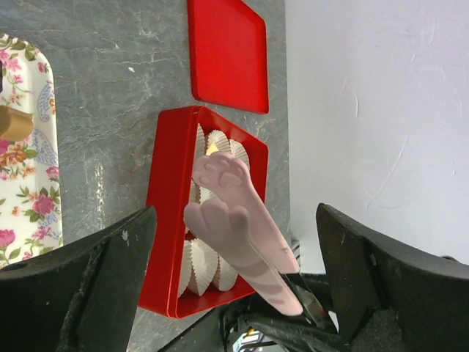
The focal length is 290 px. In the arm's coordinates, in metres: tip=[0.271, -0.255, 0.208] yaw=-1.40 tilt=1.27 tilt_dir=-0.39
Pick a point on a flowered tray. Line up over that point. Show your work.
Flowered tray: at (30, 191)
Where the gripper would land: (235, 212)
Gap right in the picture ≈ -0.012 m
Gap up in the picture ≈ 0.013 m
Picture right, in the arm's axes = (cos(yaw), sin(yaw)) = (cos(-1.40), sin(-1.40)) = (0.170, -0.985)
Picture up, in the arm's axes = (-sin(yaw), cos(yaw)) = (0.985, 0.170)
Move = gap right * picture right + gap up * picture up = -0.012 * (0.170, -0.985) + 0.013 * (0.985, 0.170) = (0.011, 0.014) m
Goal = tip + move = (0.271, -0.255) + (0.011, 0.014) = (0.282, -0.241) m
Distance to move = sqrt(0.011^2 + 0.014^2) = 0.018 m
Already lined up (within 0.02 m)? 0.018 < 0.02, so yes
